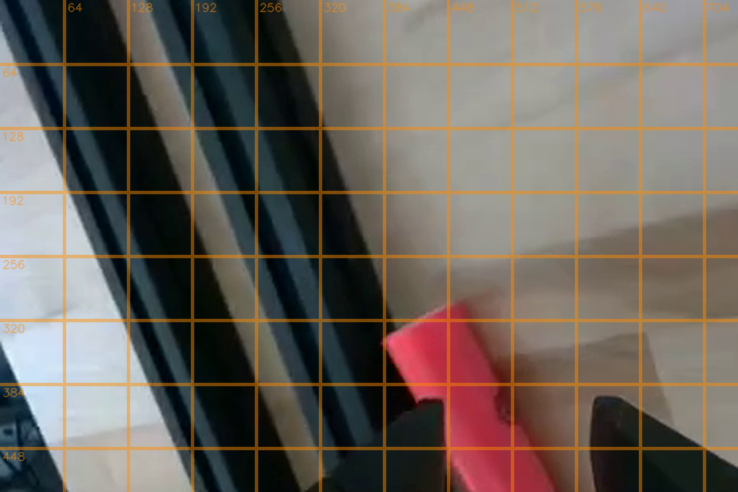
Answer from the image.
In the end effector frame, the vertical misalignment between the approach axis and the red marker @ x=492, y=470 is 2.5 cm down.
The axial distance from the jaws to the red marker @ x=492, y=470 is 2.4 cm.
